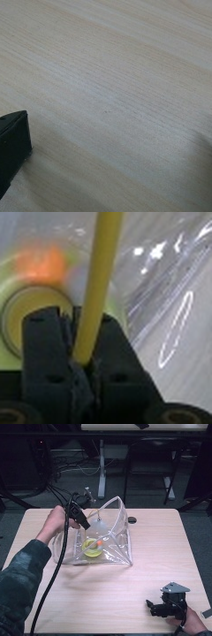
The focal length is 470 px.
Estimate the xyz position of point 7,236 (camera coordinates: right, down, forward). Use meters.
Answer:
(-0.060, -0.049, 0.276)

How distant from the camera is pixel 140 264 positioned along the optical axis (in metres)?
0.293

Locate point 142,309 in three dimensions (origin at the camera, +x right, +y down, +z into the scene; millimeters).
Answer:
(21, -5, 291)

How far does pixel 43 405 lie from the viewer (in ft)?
0.284

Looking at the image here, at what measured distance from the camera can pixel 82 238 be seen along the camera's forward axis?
0.285 meters

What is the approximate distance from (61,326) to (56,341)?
0.058ft

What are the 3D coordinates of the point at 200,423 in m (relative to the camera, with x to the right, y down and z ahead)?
(0.014, 0.017, 0.077)

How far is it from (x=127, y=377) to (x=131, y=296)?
20.2 cm

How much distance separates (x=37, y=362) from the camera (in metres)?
0.094

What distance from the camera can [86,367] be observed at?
0.102 m

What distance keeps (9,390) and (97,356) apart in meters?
0.020

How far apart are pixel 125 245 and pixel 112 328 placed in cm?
17.2

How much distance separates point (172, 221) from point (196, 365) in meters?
0.089

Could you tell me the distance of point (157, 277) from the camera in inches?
11.59

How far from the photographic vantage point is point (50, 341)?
11.2 centimetres

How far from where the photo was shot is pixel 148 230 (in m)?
0.294

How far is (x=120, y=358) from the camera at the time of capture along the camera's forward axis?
9.8 cm
